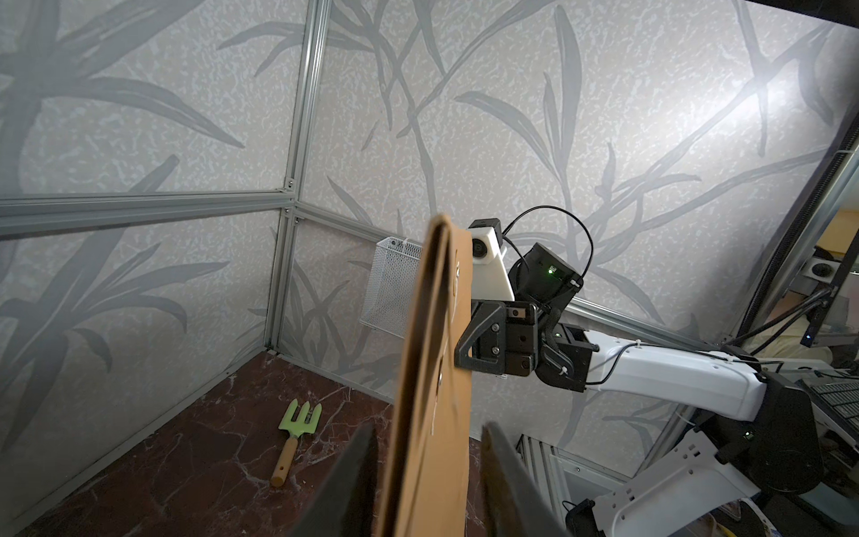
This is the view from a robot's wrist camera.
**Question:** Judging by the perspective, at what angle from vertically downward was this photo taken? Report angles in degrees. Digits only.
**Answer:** 73

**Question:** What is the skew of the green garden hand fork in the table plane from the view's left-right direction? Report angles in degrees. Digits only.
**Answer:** 85

